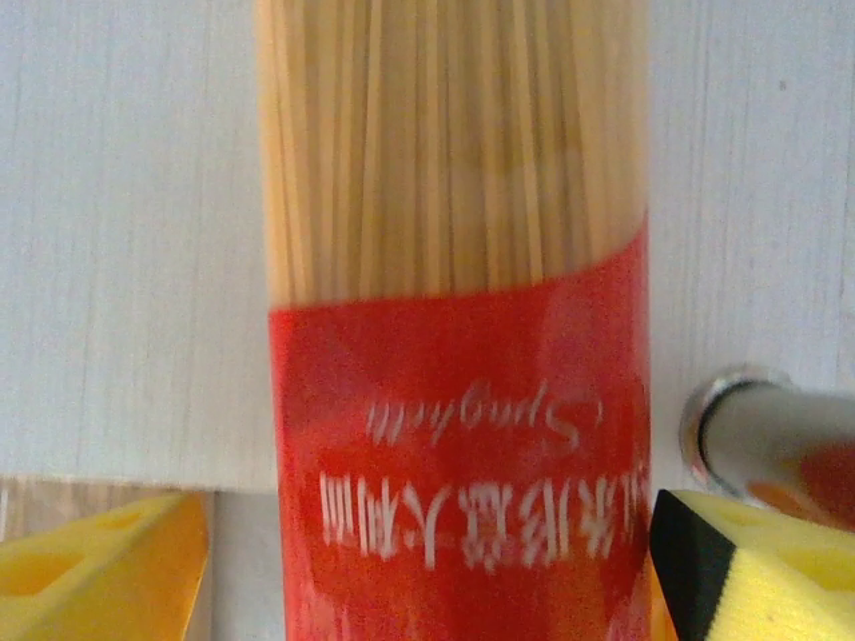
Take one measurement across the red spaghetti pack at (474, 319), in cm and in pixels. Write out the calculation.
Real size ≈ 7.3 cm
Edge pixels: (270, 321), (647, 319)
Size in the image = √((647 - 270)² + (321 - 319)²) = 377 px
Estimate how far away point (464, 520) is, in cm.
8.4
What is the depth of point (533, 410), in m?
0.086
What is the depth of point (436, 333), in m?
0.088
